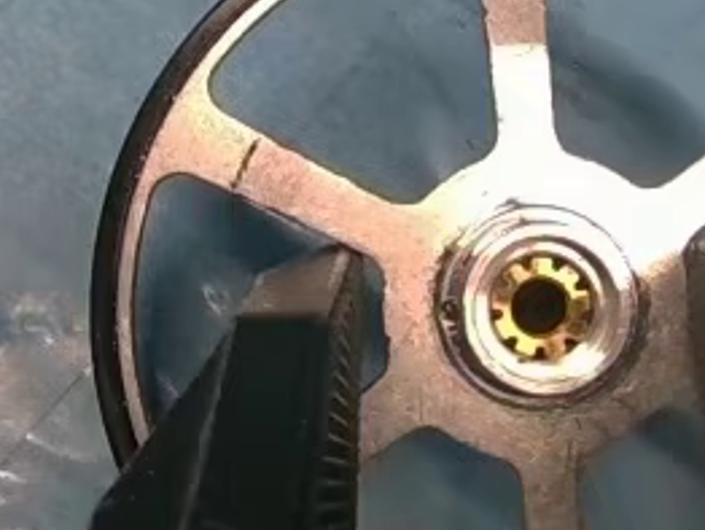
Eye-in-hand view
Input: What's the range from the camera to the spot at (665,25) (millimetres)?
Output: 146
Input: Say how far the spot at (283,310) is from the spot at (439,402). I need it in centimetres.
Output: 2.3
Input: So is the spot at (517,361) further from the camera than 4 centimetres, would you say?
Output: Yes.
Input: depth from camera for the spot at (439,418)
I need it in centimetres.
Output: 9.9
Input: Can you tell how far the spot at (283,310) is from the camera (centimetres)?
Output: 8.2
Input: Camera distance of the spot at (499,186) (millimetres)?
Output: 97
